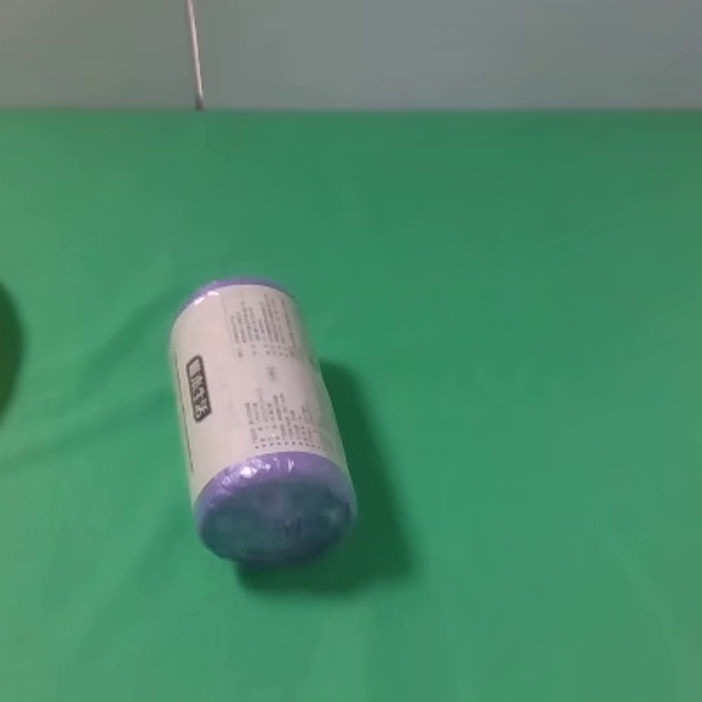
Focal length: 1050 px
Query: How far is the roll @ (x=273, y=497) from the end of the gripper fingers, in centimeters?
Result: The roll @ (x=273, y=497) is 27.2 cm away.
